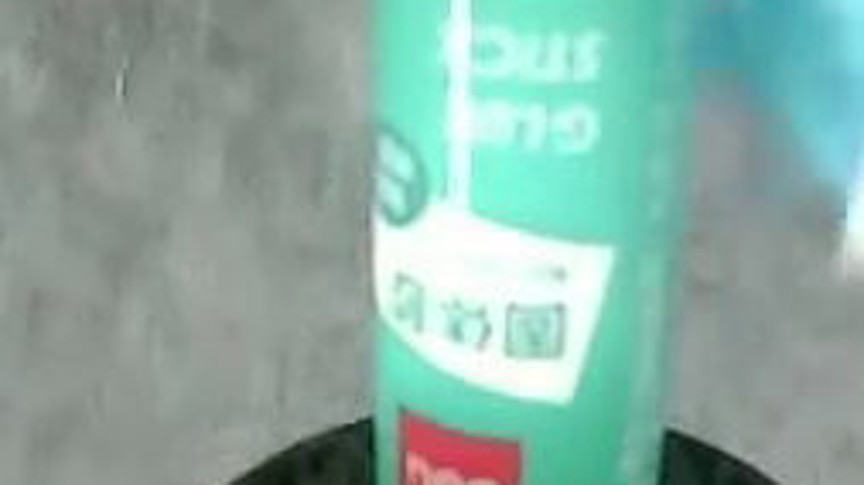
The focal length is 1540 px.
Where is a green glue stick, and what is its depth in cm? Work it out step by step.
Position in the image: (513, 199)
Edge pixels: (377, 195), (681, 193)
Size in the image = sqrt((681 - 377)^2 + (195 - 193)^2) = 304 px
True size: about 2.1 cm
Distance = focal length * true size / size in the image = 1540 * 2.1 / 304 = 10.6 cm
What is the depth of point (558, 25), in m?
0.096
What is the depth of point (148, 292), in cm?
19.0
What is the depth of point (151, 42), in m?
0.176
